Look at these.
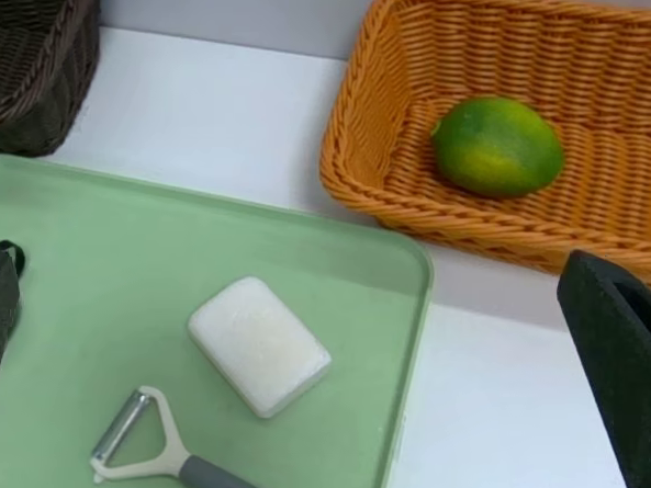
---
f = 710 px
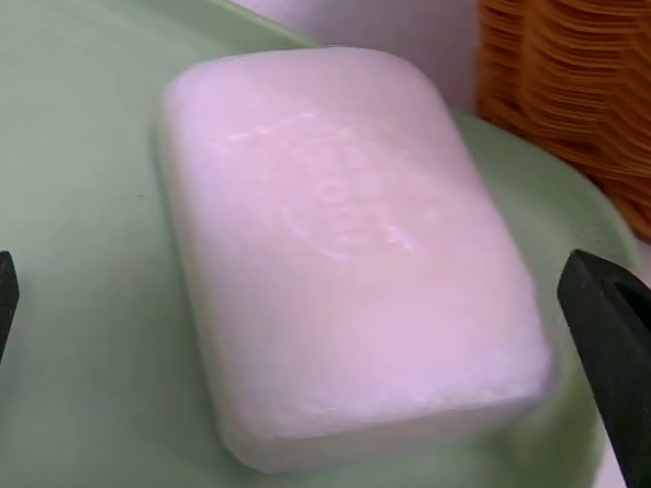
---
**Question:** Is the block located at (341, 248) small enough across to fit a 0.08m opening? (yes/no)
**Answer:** Yes

